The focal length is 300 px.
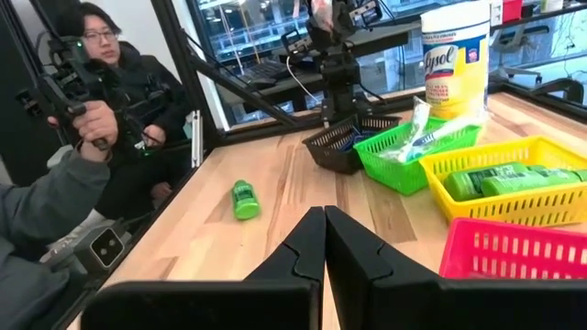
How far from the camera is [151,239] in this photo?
1.558 ft

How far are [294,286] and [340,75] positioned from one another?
711 mm

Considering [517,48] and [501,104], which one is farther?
[517,48]

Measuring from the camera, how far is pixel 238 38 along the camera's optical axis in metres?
3.366

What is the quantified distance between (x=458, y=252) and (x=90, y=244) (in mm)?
443

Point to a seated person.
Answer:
(163,90)

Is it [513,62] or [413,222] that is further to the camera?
[513,62]

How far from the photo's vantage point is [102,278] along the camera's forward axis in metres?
0.407

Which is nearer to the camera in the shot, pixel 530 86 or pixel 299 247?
pixel 299 247

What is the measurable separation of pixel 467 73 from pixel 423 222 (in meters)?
0.321

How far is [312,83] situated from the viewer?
1.111 meters

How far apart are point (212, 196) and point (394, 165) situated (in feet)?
1.131

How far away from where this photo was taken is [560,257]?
0.777ft

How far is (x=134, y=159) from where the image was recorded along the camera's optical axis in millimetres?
899

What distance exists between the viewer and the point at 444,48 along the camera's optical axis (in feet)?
1.713

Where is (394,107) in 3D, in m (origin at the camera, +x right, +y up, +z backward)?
(0.248, 0.151, -0.771)

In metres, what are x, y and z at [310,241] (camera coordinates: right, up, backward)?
(0.003, -0.019, -0.075)

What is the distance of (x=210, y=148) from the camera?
0.831 metres
